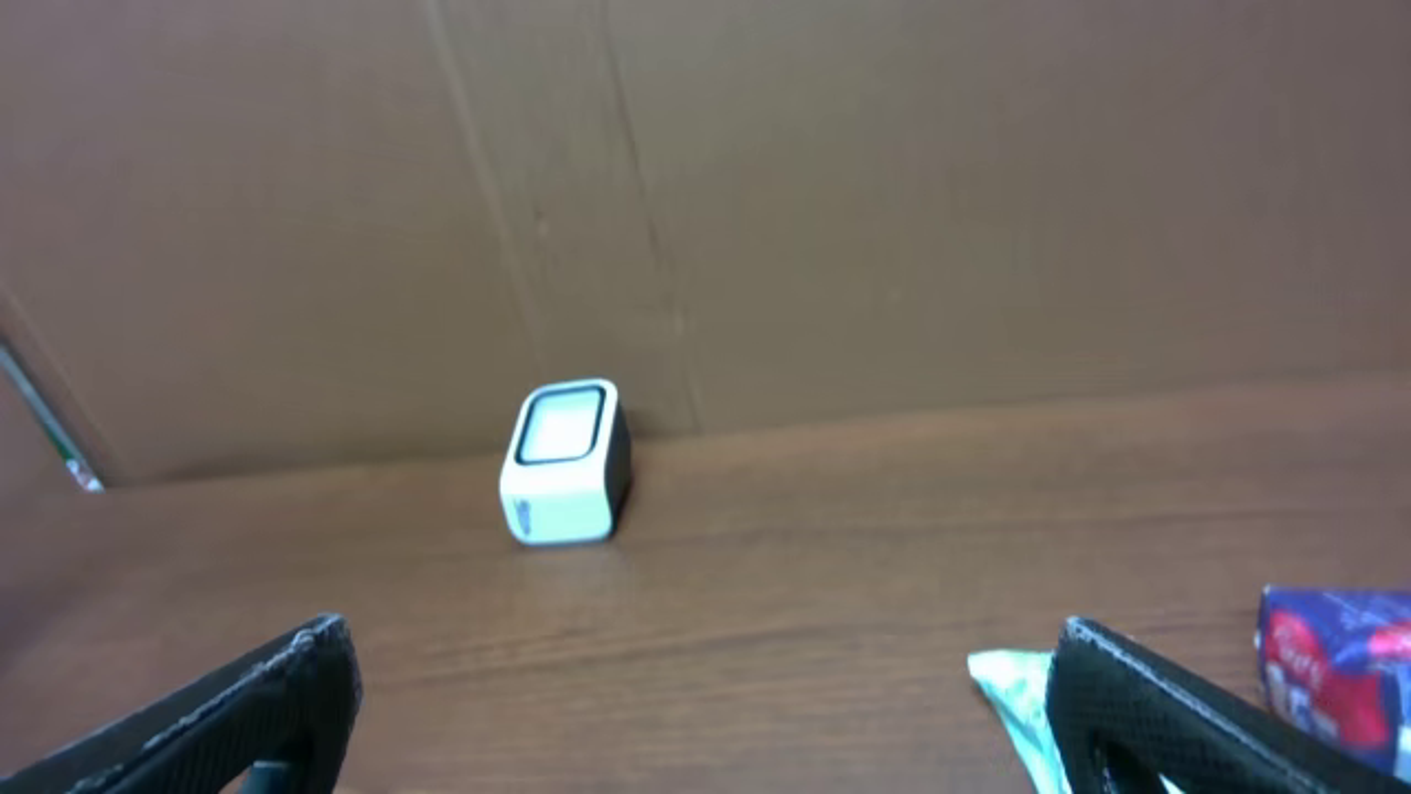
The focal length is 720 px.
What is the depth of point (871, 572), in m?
0.482
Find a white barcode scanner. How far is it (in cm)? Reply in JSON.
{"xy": [565, 475], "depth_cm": 56.3}
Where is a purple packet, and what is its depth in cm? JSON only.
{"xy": [1334, 631], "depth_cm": 28.7}
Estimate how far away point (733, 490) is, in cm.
60.5
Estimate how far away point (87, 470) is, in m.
0.909
